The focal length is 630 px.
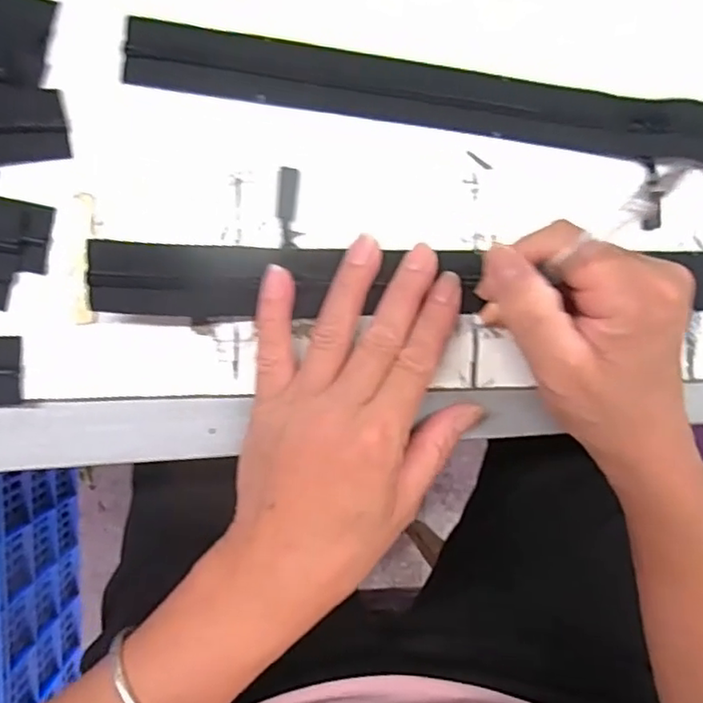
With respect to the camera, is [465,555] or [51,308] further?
[465,555]

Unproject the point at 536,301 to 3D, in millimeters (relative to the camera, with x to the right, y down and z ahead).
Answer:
(73, -20, 246)

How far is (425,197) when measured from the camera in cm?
30.4

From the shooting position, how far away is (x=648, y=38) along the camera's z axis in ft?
1.027

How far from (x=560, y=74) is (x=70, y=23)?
0.230 meters

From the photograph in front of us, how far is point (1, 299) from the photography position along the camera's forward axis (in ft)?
0.934

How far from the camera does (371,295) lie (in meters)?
0.294

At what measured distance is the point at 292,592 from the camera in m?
0.258

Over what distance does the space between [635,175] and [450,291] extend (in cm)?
11.5

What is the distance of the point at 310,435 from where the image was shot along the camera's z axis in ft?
0.858

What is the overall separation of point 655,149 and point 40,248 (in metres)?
0.297

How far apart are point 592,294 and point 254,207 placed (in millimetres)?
157

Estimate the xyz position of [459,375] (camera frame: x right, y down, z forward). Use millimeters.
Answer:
(53, 12, 306)

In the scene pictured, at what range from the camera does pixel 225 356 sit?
0.295 meters

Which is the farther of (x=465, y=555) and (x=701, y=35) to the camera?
(x=465, y=555)

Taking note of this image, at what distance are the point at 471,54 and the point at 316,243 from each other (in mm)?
119

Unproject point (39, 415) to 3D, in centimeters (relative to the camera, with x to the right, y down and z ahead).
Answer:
(-14.6, 3.0, 29.4)

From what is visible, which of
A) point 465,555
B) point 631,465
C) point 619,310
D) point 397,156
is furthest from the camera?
point 465,555

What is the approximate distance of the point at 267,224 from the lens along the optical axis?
29.8cm

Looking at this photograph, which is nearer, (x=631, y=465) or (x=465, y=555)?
(x=631, y=465)

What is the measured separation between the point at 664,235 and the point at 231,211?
21.4cm

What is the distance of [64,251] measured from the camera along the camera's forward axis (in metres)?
0.288

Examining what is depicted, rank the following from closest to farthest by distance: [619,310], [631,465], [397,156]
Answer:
[619,310]
[631,465]
[397,156]
